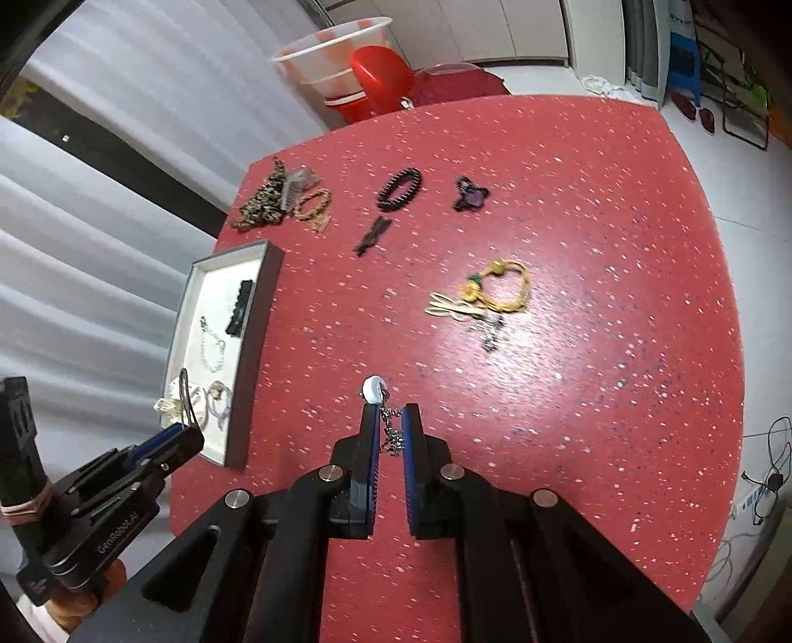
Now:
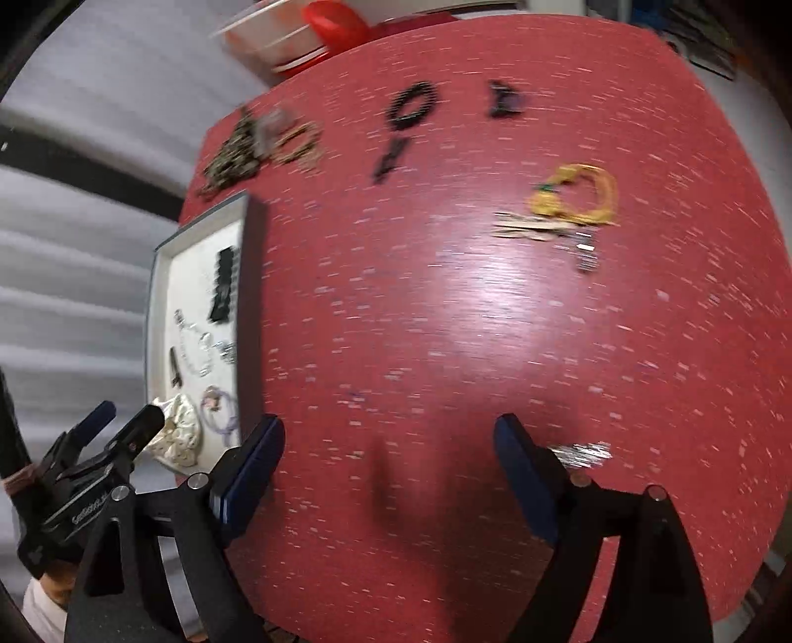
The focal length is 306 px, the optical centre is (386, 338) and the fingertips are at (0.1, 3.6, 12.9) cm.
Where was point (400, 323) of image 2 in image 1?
[350, 364]
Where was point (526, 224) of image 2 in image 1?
[452, 306]
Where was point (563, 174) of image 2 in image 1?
[493, 267]
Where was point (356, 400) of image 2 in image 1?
[312, 412]
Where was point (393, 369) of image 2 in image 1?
[339, 395]
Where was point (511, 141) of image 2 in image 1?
[464, 233]
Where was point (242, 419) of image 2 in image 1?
[233, 410]
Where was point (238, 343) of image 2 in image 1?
[242, 354]
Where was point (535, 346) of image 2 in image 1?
[436, 399]
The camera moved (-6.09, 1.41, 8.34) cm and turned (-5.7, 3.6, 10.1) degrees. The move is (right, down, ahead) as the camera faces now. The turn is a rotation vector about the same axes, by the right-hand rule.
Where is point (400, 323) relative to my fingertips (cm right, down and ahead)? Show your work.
Same point in image 1: (350, 364)
Lens distortion: small
Without the rotation = (350, 364) rotated by (5.7, -3.6, -10.1) degrees = (333, 341)
Shift in x = 333 - 400 = -67 px
Pixels from centre = 333 - 386 = -53 px
Depth = (focal length * move right - pixels from centre * move ahead) / shift = (306 * (-6.09) - (-53) * 8.34) / (-67) = (-1863.54 - (-442.02)) / (-67) = -1421.52 / (-67) = 21.2 cm
Right of the camera = (x - centre x) * depth / focal length = (400 - 386) * 21.2 / 306 = 1.0 cm
Down from the camera = (y - centre y) * depth / focal length = (323 - 338) * 21.2 / 306 = -1.0 cm
From the fingertips = (right, down, depth) - fingertips = (1.0, -1.0, 21.2) - (0.1, 3.6, 12.9) = (0.9, -4.6, 8.3) cm
Would closing now pinch that exact spot? no
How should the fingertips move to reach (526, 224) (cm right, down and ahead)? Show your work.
Same point in image 1: (452, 306)
Lens distortion: too large to triangulate
Estimated depth ≈ 18.1 cm
Right of the camera ≈ 9.5 cm
Down from the camera ≈ -7.7 cm
From the fingertips = (right, down, depth) - fingertips = (9.5, -7.7, 18.1) - (0.1, 3.6, 12.9) = (9.4, -11.3, 5.2) cm
Would closing now pinch that exact spot? no
